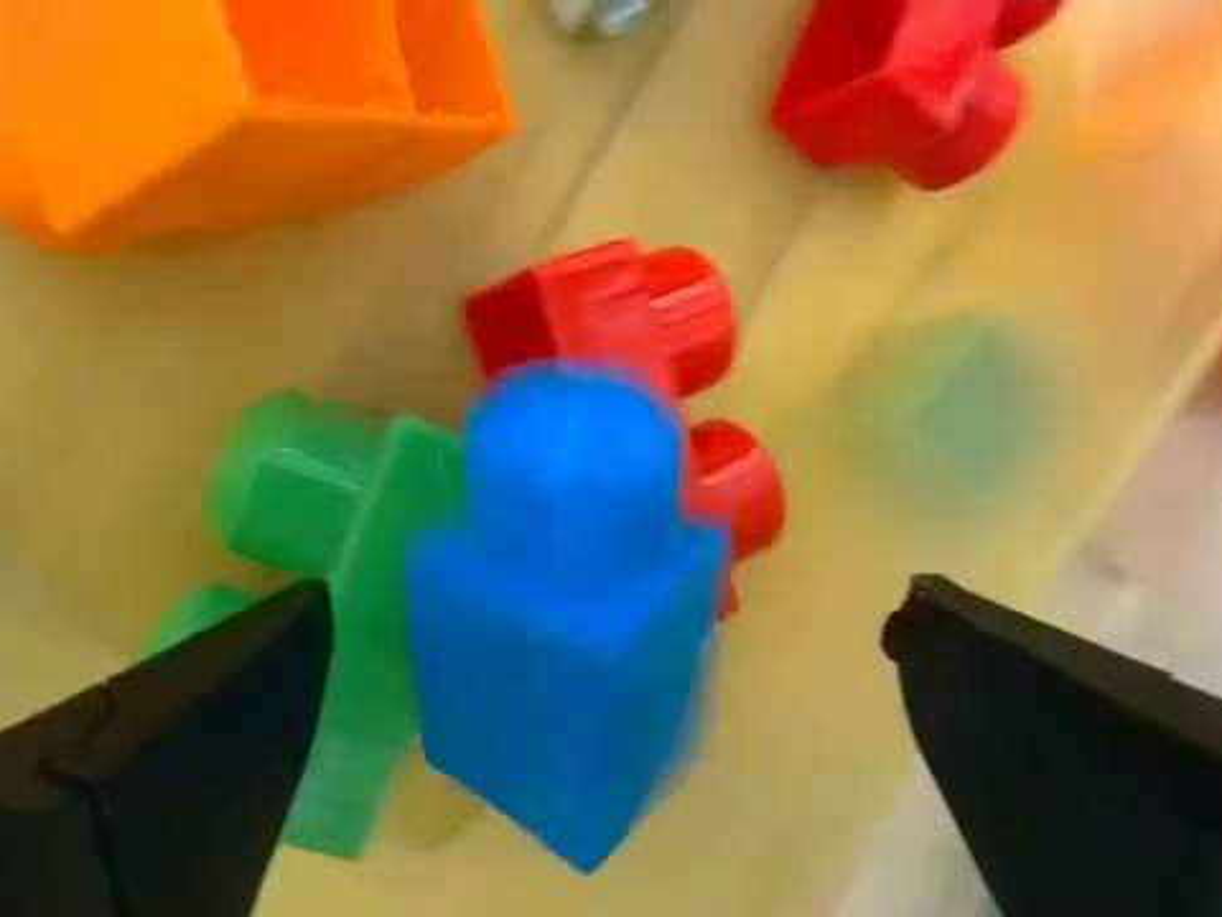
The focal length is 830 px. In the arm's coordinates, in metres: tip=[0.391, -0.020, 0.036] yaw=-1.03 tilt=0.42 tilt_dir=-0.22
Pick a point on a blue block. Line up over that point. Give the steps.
Blue block: pixel (563, 587)
Going straight down, the gripper lands at: (609, 610)
Gap right in the image ≈ -0.010 m
Gap up in the image ≈ 0.006 m
Image right, in the arm's axes = (cos(yaw), sin(yaw)) = (cos(-1.03), sin(-1.03)) = (0.515, -0.857)
Image up, in the arm's axes = (-sin(yaw), cos(yaw)) = (0.857, 0.515)
Move = gap right × image right + gap up × image up = -0.010 × (0.515, -0.857) + 0.006 × (0.857, 0.515) = (0.000, 0.012) m
New position = tip + move = (0.391, -0.020) + (0.000, 0.012) = (0.391, -0.008) m
Distance to move = √(0.000² + 0.012²) = 0.012 m
Already lined up (within 0.02 m)? 0.012 < 0.02, so yes
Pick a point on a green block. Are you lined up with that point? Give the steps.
Green block: pixel (337, 480)
Going straight down, the gripper lands at: (609, 610)
Gap right in the image ≈ -0.034 m
Gap up in the image ≈ 0.017 m
Image right, in the arm's axes = (cos(yaw), sin(yaw)) = (cos(-1.03), sin(-1.03)) = (0.515, -0.857)
Image up, in the arm's axes = (-sin(yaw), cos(yaw)) = (0.857, 0.515)
Move = gap right × image right + gap up × image up = -0.034 × (0.515, -0.857) + 0.017 × (0.857, 0.515) = (-0.003, 0.038) m
New position = tip + move = (0.391, -0.020) + (-0.003, 0.038) = (0.388, 0.018) m
Distance to move = √((-0.003)² + 0.038²) = 0.038 m
Lined up (within 0.02 m)? 0.038 ≥ 0.02, so no
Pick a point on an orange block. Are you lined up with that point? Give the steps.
Orange block: pixel (166, 115)
Going straight down, the gripper lands at: (609, 610)
Gap right in the image ≈ -0.052 m
Gap up in the image ≈ 0.058 m
Image right, in the arm's axes = (cos(yaw), sin(yaw)) = (cos(-1.03), sin(-1.03)) = (0.515, -0.857)
Image up, in the arm's axes = (-sin(yaw), cos(yaw)) = (0.857, 0.515)
Move = gap right × image right + gap up × image up = -0.052 × (0.515, -0.857) + 0.058 × (0.857, 0.515) = (0.023, 0.074) m
New position = tip + move = (0.391, -0.020) + (0.023, 0.074) = (0.414, 0.054) m
Distance to move = √(0.023² + 0.074²) = 0.077 m
Lined up (within 0.02 m)? 0.077 ≥ 0.02, so no
